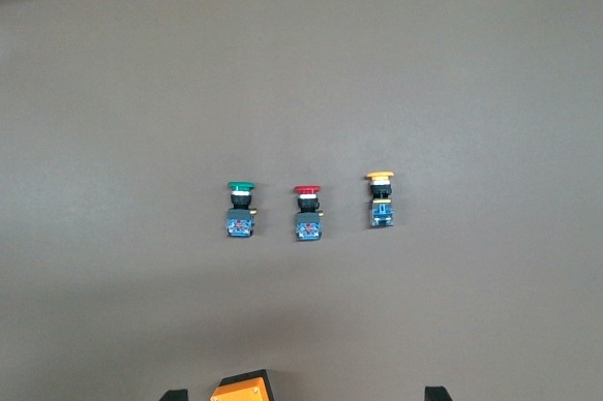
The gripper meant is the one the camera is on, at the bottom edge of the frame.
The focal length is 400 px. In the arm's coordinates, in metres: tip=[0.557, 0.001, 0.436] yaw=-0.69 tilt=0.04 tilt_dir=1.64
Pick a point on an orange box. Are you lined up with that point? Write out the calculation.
Orange box: pixel (242, 400)
Spot straight below the gripper: (330, 262)
Offset right in the image ≈ -0.125 m
Offset up in the image ≈ -0.186 m
Image right, in the arm's axes = (cos(yaw), sin(yaw)) = (cos(-0.69), sin(-0.69)) = (0.771, -0.637)
Image up, in the arm's axes = (-sin(yaw), cos(yaw)) = (0.637, 0.771)
Move = offset right × image right + offset up × image up = -0.125 × (0.771, -0.637) + (-0.186) × (0.637, 0.771) = (-0.215, -0.064) m
Target = tip + move = (0.557, 0.001) + (-0.215, -0.064) = (0.342, -0.063) m
Distance to move = √((-0.215)² + (-0.064)²) = 0.224 m
Lined up (within 0.02 m)? 0.224 ≥ 0.02, so no
